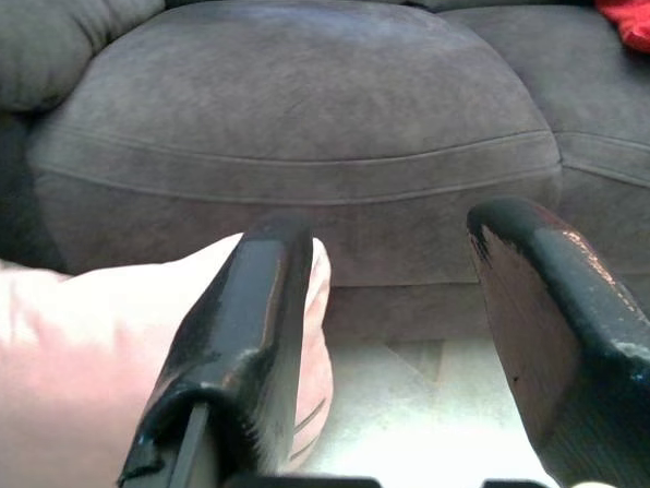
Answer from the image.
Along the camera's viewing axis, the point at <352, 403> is 63.8 centimeters out.
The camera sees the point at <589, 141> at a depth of 45.2 centimeters.
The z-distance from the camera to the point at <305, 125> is 40.4 centimeters.
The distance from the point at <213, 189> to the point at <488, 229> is 34.4 centimeters.
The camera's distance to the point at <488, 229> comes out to 8.7 centimeters.
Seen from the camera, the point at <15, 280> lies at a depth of 37.7 centimeters.
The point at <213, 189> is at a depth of 40.0 centimeters.
